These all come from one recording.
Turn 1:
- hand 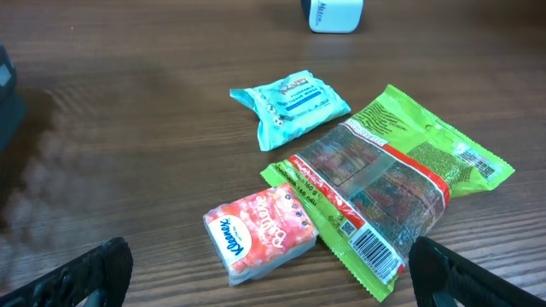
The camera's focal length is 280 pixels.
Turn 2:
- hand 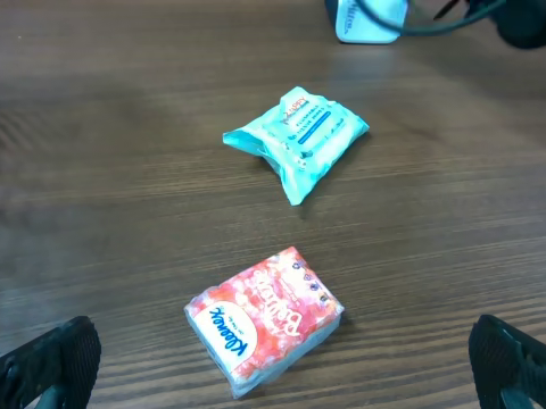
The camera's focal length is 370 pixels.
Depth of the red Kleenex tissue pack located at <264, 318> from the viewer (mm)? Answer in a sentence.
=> The camera depth at the red Kleenex tissue pack located at <264, 318> is 200 millimetres.
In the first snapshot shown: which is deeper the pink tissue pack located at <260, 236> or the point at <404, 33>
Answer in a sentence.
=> In terms of distance to the camera, between the pink tissue pack located at <260, 236> and the point at <404, 33> the larger belongs to the point at <404, 33>.
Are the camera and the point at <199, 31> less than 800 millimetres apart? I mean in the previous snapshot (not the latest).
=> Yes.
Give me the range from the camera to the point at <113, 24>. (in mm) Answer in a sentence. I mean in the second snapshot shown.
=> The point at <113, 24> has a depth from the camera of 479 millimetres.
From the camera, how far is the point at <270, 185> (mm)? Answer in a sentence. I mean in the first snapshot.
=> The camera is separated from the point at <270, 185> by 265 millimetres.
